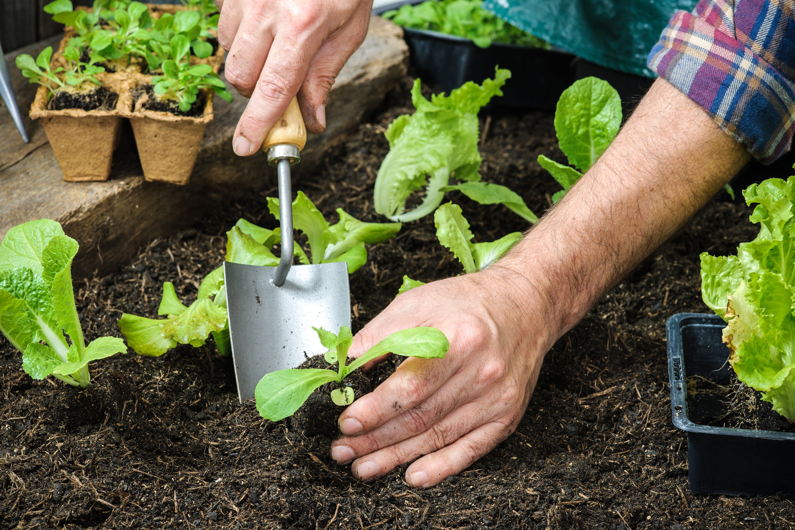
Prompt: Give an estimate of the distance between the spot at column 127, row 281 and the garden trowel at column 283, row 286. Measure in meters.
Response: The 3D distance between the spot at column 127, row 281 and the garden trowel at column 283, row 286 comes to 0.153 meters.

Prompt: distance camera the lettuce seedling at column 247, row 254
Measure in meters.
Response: From where the picture was taken, the lettuce seedling at column 247, row 254 is about 0.667 meters away.

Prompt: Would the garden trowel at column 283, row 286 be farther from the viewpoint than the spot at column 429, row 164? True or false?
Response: false

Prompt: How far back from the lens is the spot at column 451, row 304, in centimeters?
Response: The spot at column 451, row 304 sits 57.5 centimeters from the camera.

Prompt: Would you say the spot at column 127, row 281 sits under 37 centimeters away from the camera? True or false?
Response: false

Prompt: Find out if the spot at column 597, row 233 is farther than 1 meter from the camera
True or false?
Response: false

